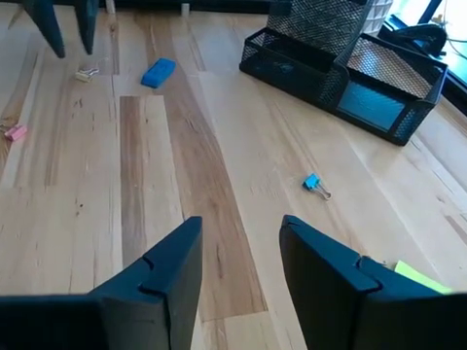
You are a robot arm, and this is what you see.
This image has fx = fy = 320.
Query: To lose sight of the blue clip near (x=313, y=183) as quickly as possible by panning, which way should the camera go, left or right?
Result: left
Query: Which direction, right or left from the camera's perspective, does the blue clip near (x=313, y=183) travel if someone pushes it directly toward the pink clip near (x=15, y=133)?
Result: left
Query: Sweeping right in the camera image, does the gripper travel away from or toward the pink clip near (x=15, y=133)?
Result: away from
